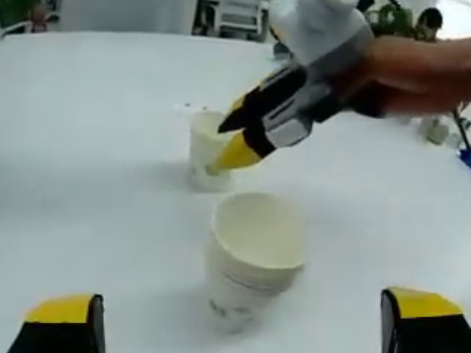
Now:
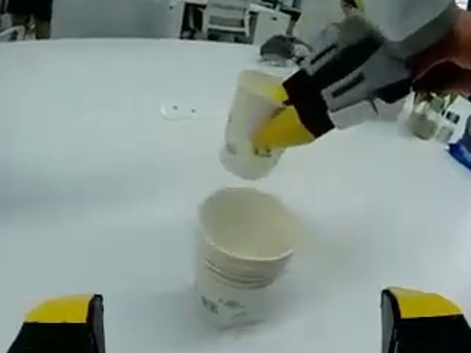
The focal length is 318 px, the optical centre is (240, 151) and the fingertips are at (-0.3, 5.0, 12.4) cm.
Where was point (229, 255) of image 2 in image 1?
[241, 261]
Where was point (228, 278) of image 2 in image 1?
[239, 284]
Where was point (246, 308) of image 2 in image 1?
[254, 314]
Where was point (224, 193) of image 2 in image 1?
[237, 197]
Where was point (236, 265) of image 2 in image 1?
[248, 271]
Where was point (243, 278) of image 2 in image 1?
[253, 285]
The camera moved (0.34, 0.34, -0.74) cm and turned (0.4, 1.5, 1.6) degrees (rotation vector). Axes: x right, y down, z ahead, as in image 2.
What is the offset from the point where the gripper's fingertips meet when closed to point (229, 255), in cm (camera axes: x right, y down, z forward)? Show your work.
In image 1: (241, 261)
Lens distortion: small
Without the rotation = (241, 261) rotated by (-0.4, -1.5, -1.6) degrees = (236, 264)
Disparity in y = 264 - 255 = 9 px, too small to triangulate
Depth ≈ 20.2 cm
Right of the camera ≈ -0.7 cm
Down from the camera ≈ 6.9 cm
From the fingertips = (right, down, depth) - fingertips = (-0.7, 6.9, 20.2) - (-0.3, 5.0, 12.4) = (-0.4, 1.9, 7.8) cm
Between the fingers? no
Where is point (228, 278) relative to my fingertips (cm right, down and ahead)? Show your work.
In image 1: (239, 284)
Lens distortion: small
Without the rotation = (239, 284) rotated by (-0.4, -1.5, -1.6) degrees = (234, 287)
Disparity in y = 287 - 278 = 9 px, too small to triangulate
Depth ≈ 21.1 cm
Right of the camera ≈ -0.8 cm
Down from the camera ≈ 8.9 cm
From the fingertips = (right, down, depth) - fingertips = (-0.8, 8.9, 21.1) - (-0.3, 5.0, 12.4) = (-0.5, 3.9, 8.7) cm
Between the fingers? no
